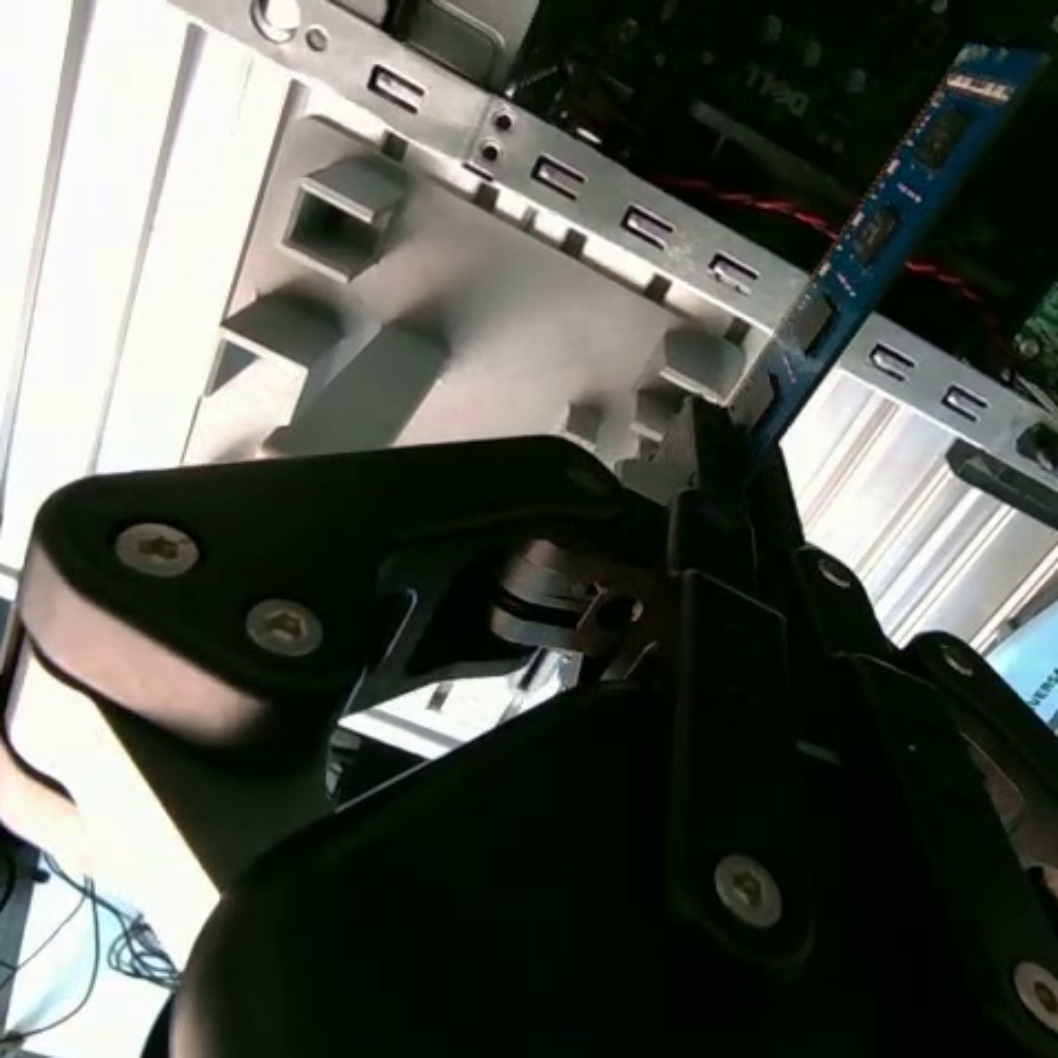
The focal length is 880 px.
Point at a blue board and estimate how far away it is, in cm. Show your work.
Position in the image: (981, 89)
Edge pixels: (748, 431), (1008, 50)
Size in pixels = √((1008 - 748)² + (431 - 50)²) = 461 px
Actual size ≈ 7.1 cm
Distance = focal length · actual size / size in pixels = 880 · 7.1 / 461 = 13.6 cm
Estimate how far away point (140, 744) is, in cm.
7.3
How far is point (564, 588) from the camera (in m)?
0.12
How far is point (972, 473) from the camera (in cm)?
26.4
